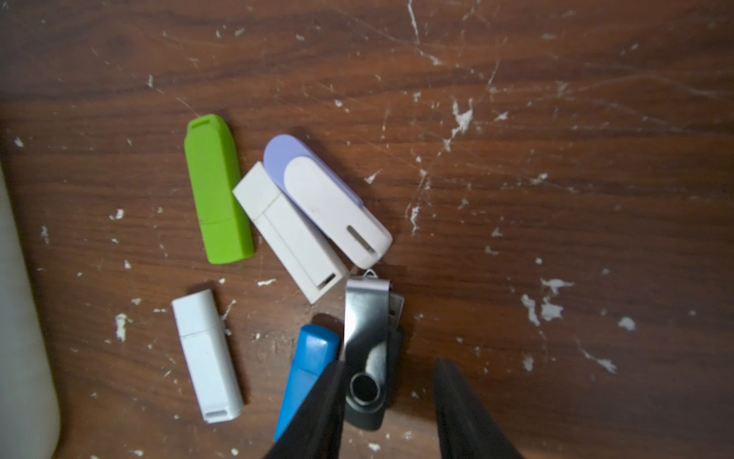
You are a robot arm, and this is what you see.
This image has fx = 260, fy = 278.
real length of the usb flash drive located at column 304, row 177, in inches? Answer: about 2.5 in
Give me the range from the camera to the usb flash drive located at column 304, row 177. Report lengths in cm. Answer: about 10.1 cm
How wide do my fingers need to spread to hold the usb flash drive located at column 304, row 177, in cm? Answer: about 1.9 cm
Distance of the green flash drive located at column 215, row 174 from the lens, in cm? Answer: about 11.1 cm
